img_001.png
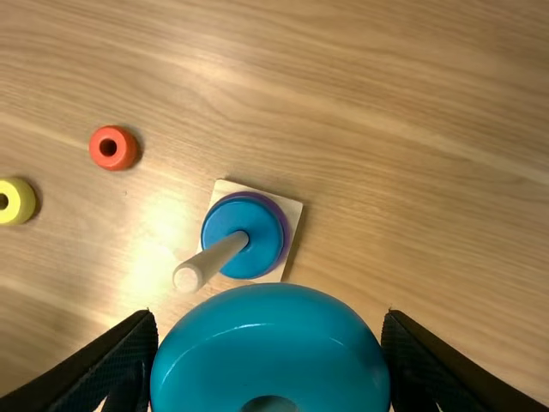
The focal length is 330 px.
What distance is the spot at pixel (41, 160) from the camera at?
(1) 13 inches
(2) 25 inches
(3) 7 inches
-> 1
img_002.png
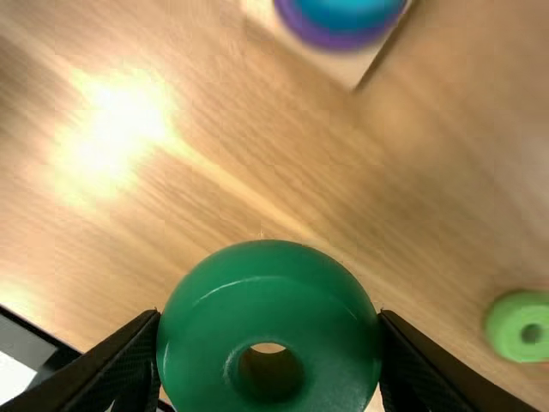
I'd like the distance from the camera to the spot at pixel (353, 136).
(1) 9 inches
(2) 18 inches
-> 1
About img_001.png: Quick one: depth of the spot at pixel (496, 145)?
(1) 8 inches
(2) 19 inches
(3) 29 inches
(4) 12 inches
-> 4
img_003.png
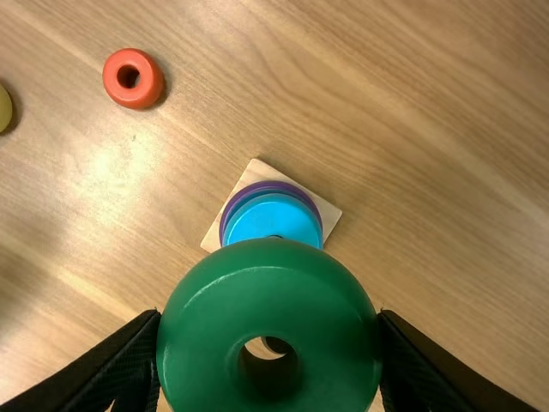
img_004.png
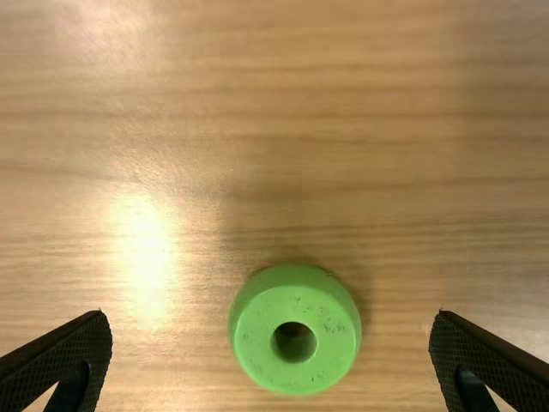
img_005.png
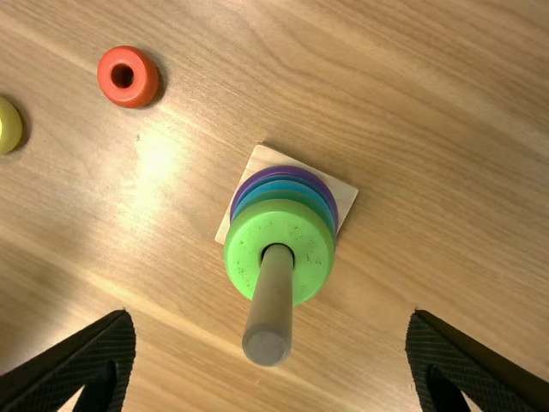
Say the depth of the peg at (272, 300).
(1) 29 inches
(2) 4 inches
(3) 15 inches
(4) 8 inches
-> 2
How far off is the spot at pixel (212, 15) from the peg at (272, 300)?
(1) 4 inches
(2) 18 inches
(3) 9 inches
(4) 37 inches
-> 3
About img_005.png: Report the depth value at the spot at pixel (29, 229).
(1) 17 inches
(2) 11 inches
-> 2
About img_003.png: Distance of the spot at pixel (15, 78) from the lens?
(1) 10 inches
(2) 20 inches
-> 1
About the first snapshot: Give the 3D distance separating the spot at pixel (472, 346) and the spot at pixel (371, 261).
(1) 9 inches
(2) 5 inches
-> 2
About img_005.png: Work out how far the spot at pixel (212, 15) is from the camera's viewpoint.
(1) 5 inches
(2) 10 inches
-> 2
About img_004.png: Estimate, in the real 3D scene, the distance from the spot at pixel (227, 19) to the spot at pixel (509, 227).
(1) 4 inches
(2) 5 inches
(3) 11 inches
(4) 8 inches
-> 2
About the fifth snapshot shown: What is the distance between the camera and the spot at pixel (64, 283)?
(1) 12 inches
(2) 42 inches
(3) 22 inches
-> 1
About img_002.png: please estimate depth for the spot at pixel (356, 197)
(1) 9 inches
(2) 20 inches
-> 1
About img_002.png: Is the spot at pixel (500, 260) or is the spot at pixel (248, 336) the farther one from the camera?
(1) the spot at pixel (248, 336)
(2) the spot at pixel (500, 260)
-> 2
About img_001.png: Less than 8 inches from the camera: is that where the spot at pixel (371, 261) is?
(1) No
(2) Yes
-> 1
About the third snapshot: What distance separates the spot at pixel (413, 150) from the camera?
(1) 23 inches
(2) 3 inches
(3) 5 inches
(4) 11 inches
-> 4
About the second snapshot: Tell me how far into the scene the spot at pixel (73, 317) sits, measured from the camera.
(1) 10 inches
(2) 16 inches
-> 1
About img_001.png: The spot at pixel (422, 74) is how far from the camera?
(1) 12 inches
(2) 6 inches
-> 1
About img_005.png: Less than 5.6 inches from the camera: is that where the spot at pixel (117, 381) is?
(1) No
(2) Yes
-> 2
